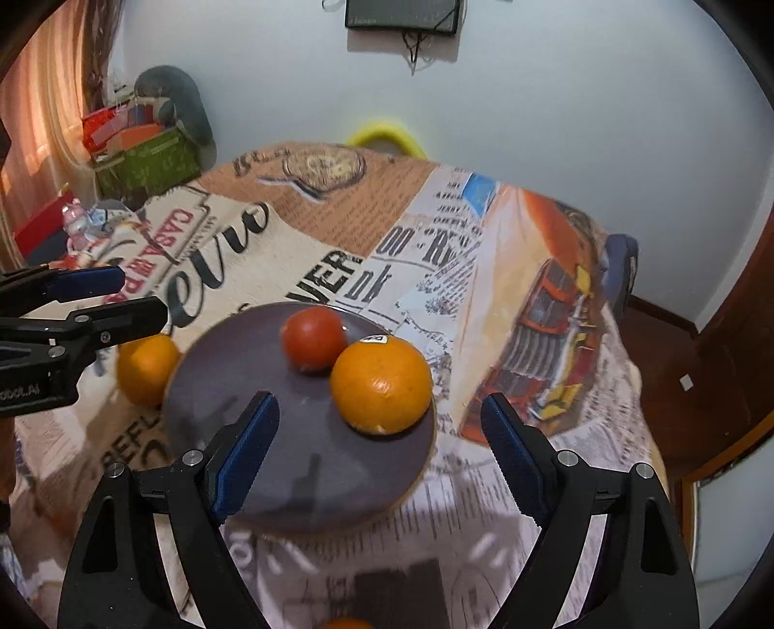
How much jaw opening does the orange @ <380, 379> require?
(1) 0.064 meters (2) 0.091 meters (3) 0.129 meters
1
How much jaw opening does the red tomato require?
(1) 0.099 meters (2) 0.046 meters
2
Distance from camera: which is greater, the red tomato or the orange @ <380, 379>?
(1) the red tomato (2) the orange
1
